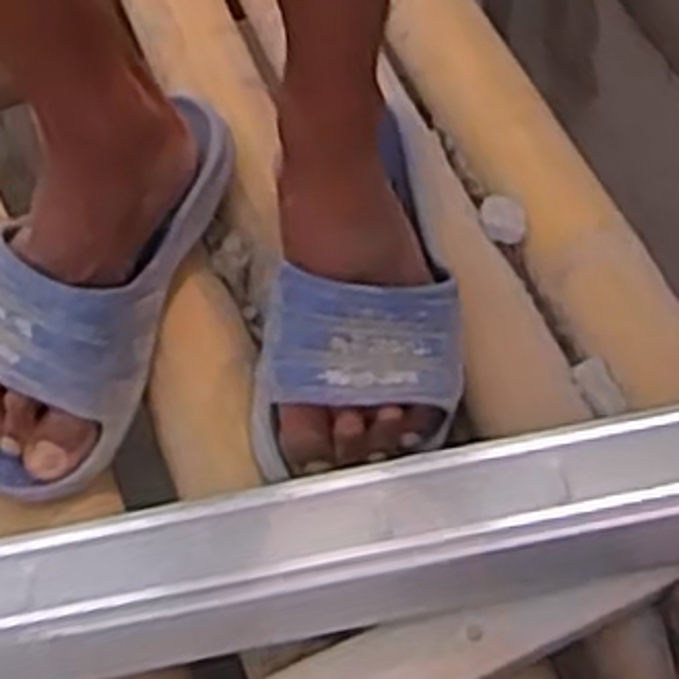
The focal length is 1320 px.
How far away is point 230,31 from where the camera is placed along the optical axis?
90.4 centimetres

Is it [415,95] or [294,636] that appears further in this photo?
[415,95]

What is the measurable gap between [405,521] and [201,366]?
0.167 metres

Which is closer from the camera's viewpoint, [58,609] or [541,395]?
[58,609]

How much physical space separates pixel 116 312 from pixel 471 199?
235 mm

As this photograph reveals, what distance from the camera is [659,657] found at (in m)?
0.647

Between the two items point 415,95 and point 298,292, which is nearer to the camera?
point 298,292

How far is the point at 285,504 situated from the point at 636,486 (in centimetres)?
17.6

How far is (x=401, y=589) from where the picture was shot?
645mm

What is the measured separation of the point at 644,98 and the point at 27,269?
689 mm

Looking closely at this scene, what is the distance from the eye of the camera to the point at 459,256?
786 mm

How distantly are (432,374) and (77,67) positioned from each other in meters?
0.246

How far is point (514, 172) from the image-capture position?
804 mm

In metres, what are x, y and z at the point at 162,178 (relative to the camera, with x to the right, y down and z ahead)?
(-0.102, -0.092, 0.768)

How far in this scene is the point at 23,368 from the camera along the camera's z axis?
28.46 inches

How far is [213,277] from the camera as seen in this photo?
79.2 cm

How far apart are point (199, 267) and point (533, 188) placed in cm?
20.6

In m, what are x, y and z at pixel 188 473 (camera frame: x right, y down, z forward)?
(-0.083, 0.075, 0.739)

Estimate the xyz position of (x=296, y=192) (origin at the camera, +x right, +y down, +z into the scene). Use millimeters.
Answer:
(-23, -79, 718)

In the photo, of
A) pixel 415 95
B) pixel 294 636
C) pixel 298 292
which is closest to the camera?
pixel 294 636

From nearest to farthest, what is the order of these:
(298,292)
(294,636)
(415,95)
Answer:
(294,636)
(298,292)
(415,95)

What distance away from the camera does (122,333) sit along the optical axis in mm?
728

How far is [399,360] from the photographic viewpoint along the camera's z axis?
0.711m
